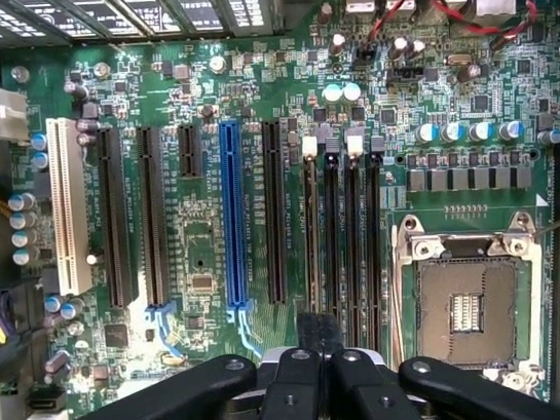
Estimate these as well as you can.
Which one's further back, the spot at (382, 414) or the spot at (349, 258)?
the spot at (349, 258)
Tell me if the spot at (319, 309) is beyond 8.9 centimetres from the camera.
yes
What's the z-distance of the spot at (116, 241) from the camera? Roughly is fine. Write numbers in words.
twenty centimetres
